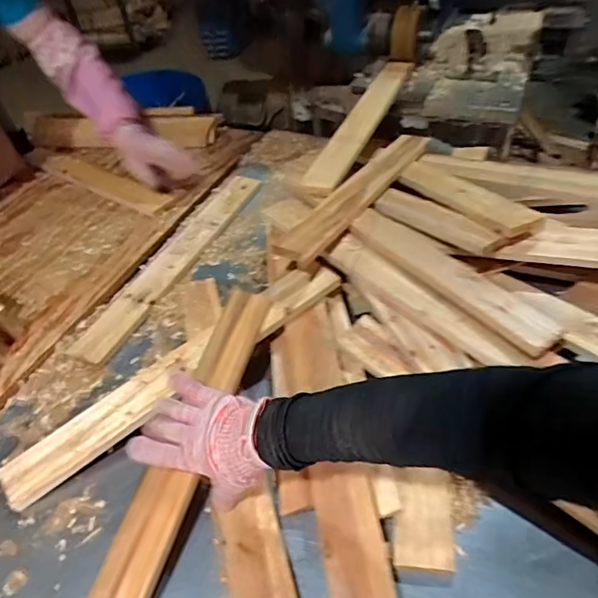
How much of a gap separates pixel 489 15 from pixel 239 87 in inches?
31.70

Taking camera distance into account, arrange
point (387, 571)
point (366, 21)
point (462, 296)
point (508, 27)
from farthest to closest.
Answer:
point (508, 27) → point (366, 21) → point (462, 296) → point (387, 571)

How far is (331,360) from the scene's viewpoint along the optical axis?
2.016ft

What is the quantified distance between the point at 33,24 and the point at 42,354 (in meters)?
0.656

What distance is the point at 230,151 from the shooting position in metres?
1.120

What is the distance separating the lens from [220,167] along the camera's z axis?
1.070 meters

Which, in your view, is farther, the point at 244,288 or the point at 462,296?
the point at 244,288

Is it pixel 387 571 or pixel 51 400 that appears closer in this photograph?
pixel 387 571

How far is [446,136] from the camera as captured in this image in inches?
40.03

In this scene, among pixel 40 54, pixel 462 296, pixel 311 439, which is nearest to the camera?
pixel 311 439

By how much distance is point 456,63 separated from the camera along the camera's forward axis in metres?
1.119

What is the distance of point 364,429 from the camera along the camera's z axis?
1.203 ft

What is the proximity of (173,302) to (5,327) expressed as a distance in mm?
240

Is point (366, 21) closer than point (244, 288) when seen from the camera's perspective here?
No

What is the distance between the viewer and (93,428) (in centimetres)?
57.4

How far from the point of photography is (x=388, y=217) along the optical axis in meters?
0.764

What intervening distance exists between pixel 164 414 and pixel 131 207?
22.22 inches

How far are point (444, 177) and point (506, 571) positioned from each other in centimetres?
61.4

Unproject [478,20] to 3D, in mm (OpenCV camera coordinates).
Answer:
(485, -752, 1275)

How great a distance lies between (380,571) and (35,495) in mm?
393

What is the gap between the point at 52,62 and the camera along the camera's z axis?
3.124 feet

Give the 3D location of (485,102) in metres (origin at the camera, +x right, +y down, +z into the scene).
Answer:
(0.391, -0.411, 0.989)

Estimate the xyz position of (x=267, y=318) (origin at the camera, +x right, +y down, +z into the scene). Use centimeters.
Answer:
(-4.2, 2.7, 64.2)
